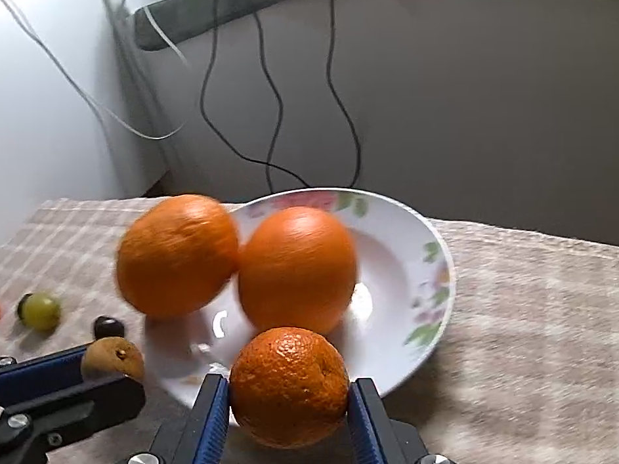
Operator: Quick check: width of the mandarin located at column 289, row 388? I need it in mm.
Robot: 35
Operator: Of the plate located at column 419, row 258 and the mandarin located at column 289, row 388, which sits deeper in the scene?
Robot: plate
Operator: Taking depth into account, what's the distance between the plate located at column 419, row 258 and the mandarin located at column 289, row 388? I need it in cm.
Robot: 14.2
